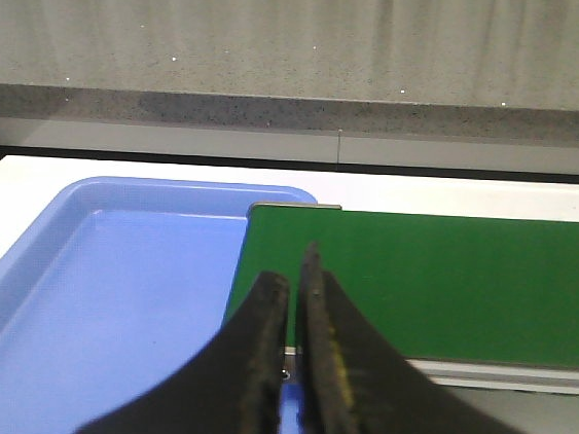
Guess how far the spot at (87,156) is from the lens. Measure in millimetres.
645
Is the spot at (478,375) in front of the spot at (48,332), as seen from the camera?
Yes.
The spot at (175,314) vs the spot at (340,432): is the first one nearer the camera?
No.
What depth would a depth sensor at the camera report for the spot at (62,392)? Measure in millimetres.
362
Compute the depth of the spot at (168,380) in camera coordinates. Measure in millimetres.
73
